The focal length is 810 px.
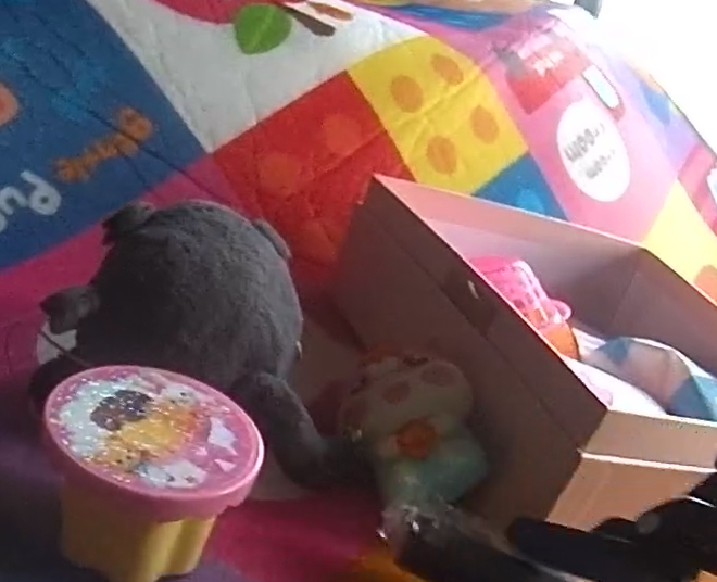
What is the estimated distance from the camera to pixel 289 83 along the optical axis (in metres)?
0.43

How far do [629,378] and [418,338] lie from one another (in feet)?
0.39

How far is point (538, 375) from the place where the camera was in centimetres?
27.0

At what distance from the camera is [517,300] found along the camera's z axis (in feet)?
1.23

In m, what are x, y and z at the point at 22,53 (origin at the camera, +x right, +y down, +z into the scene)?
(-0.163, -0.126, 0.379)

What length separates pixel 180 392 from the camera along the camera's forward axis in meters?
0.21

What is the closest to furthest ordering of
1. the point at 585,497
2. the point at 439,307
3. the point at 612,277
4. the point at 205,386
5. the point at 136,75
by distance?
the point at 205,386 < the point at 585,497 < the point at 439,307 < the point at 136,75 < the point at 612,277

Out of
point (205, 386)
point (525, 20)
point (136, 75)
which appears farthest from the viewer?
point (525, 20)

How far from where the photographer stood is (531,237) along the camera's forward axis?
0.44 metres

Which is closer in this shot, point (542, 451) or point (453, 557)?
point (453, 557)

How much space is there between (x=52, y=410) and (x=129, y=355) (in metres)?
0.05

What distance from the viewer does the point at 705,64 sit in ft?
8.15

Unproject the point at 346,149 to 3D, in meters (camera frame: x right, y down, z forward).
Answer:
(-0.005, -0.077, 0.445)

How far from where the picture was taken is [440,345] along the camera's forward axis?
0.32m

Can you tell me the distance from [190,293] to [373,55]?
0.27 metres

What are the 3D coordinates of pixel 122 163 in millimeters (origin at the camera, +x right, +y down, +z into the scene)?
(-115, -65, 392)

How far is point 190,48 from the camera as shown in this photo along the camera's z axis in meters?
0.41

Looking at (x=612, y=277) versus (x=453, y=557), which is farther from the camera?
(x=612, y=277)

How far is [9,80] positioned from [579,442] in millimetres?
311

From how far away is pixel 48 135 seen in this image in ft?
1.24

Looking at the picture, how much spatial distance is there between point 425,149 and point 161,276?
0.27m

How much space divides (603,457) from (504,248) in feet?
0.67

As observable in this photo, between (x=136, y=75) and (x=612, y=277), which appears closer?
(x=136, y=75)
